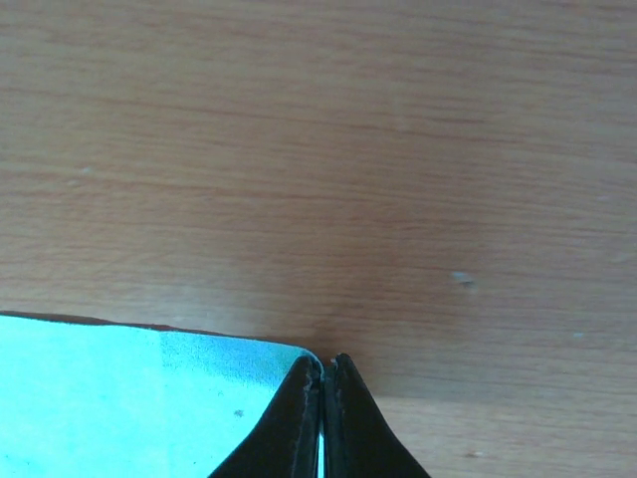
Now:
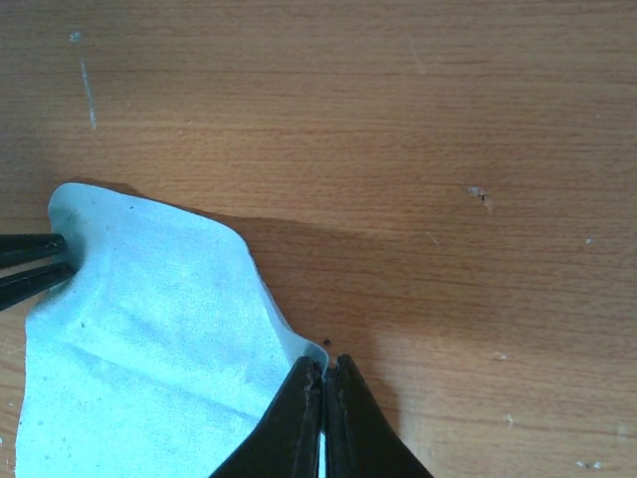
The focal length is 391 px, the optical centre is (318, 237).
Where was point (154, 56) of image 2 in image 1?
[23, 69]
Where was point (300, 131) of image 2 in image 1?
[242, 193]
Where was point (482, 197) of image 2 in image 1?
[467, 284]
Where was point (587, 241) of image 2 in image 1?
[576, 335]
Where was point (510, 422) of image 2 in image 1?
out of view
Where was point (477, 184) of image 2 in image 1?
[462, 269]
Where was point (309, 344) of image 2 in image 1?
hidden
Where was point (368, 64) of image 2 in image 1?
[335, 111]
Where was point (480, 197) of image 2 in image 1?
[464, 284]
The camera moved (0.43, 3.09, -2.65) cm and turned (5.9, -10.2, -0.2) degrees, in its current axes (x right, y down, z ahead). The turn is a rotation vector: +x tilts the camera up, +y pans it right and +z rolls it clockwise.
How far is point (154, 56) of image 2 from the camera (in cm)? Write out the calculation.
Same point in image 1: (23, 69)
Lens distortion: small
Without the rotation = (23, 69) rotated by (-5.9, 10.2, 0.2) degrees = (128, 129)
Disparity in y = 129 − 56 = 73 px
Pixels from centre = 129 − 237 = -108 px
Depth = (focal length × move down − pixels from centre × move ahead) ÷ disparity = (391 × 3.09 − (-108) × (-2.65)) ÷ 73 = (1208.19 − 286.2) ÷ 73 = 921.99 ÷ 73 = 12.6 cm
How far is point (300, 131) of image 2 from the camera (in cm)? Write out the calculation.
Same point in image 1: (242, 193)
Lens distortion: small
Without the rotation = (242, 193) rotated by (-5.9, 10.2, 0.2) degrees = (313, 234)
Disparity in y = 234 − 131 = 103 px
Pixels from centre = 234 − 237 = -3 px
Depth = (focal length × move down − pixels from centre × move ahead) ÷ disparity = (391 × 3.09 − (-3) × (-2.65)) ÷ 103 = (1208.19 − 7.95) ÷ 103 = 1200.24 ÷ 103 = 11.7 cm
